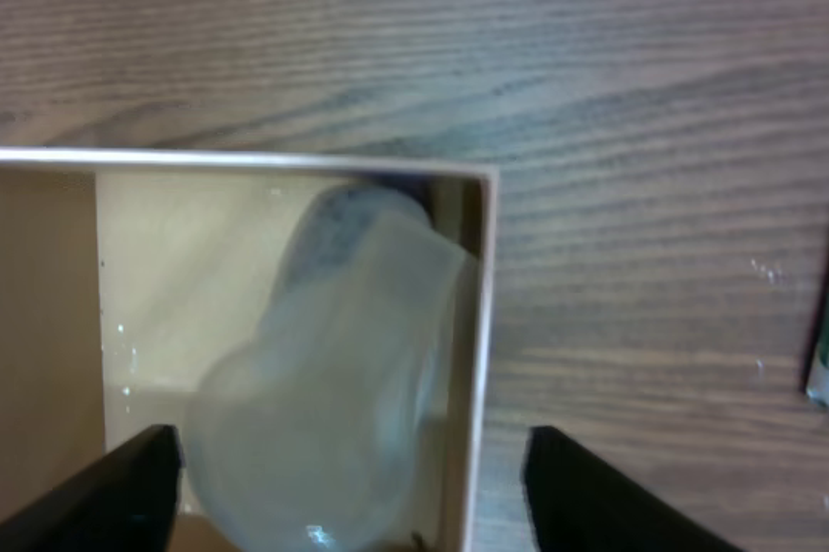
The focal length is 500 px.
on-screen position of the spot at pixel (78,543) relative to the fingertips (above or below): below
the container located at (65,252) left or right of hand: left
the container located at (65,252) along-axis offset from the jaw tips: 15 cm
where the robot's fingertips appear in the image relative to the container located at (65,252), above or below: below
